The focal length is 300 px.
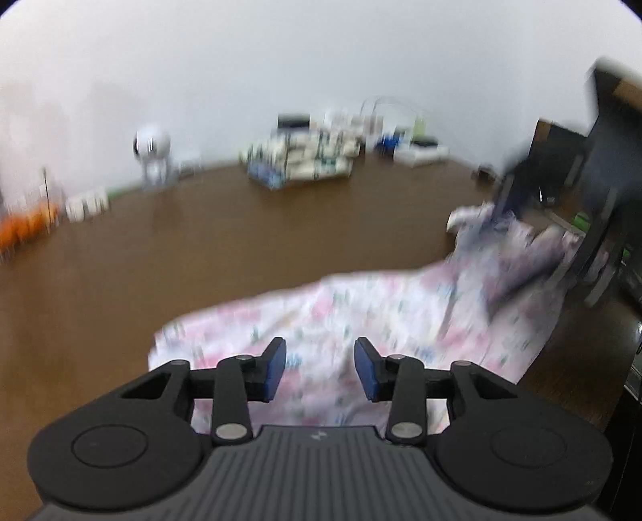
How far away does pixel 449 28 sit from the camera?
2.145ft

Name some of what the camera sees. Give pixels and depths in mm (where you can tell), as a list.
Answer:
- floral garment (361, 304)
- brown table (200, 240): 356 mm

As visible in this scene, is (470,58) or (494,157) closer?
(470,58)

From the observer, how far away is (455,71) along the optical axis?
753 millimetres

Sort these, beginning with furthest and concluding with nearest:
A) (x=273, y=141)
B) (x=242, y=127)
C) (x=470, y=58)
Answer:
(x=470, y=58)
(x=242, y=127)
(x=273, y=141)

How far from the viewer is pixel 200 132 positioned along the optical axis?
59.8 cm

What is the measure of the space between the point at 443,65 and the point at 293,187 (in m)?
0.703

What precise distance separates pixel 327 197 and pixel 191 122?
392 mm

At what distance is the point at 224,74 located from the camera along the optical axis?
546mm

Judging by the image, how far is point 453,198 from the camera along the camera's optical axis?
0.473 meters

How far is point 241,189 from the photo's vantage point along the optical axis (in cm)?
50.2

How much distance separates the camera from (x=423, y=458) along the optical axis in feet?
0.159

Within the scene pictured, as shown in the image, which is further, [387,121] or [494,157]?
[494,157]

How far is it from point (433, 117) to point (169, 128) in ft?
2.492

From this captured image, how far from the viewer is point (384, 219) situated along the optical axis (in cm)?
39.5

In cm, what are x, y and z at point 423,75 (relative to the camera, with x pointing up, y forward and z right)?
(57.8, 72.5, 30.8)

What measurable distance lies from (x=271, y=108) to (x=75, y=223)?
0.505 metres

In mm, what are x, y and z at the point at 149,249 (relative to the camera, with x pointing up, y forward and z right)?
(24, 340, -219)
